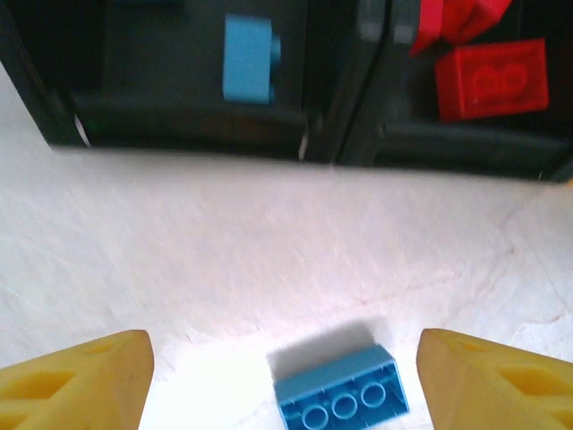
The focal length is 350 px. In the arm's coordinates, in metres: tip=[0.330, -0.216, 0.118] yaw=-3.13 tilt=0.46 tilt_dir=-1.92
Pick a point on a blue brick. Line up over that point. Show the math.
Blue brick: pixel (336, 399)
Going straight down, the gripper lands at: (251, 276)
Gap right in the picture ≈ 0.040 m
Gap up in the picture ≈ -0.060 m
Picture right, in the arm's axes = (cos(yaw), sin(yaw)) = (cos(-3.13), sin(-3.13)) = (-1.000, -0.012)
Picture up, in the arm's axes = (-sin(yaw), cos(yaw)) = (0.012, -1.000)
Move = gap right * picture right + gap up * picture up = 0.040 * (-1.000, -0.012) + (-0.060) * (0.012, -1.000) = (-0.041, 0.060) m
Goal = tip + move = (0.330, -0.216) + (-0.041, 0.060) = (0.289, -0.156) m
Distance to move = sqrt((-0.041)^2 + 0.060^2) = 0.073 m
Lined up before the move (within 0.02 m)? 0.073 >= 0.02, so no
